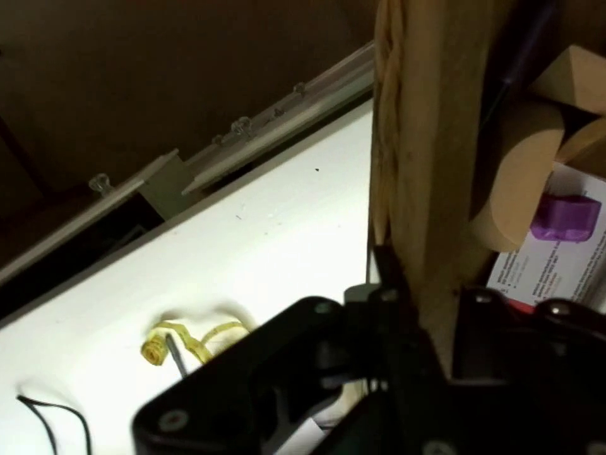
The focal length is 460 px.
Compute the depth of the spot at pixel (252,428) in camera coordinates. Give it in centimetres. Its depth is about 8.6 centimetres.
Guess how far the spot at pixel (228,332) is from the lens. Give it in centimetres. It's roughly 62.1 centimetres from the lens.
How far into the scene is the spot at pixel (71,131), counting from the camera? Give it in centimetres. 151.9 centimetres from the camera.
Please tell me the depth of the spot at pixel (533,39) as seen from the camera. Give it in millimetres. Looks like 201 millimetres.
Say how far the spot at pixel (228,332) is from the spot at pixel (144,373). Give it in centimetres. approx 17.4 centimetres
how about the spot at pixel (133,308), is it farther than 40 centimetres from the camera yes
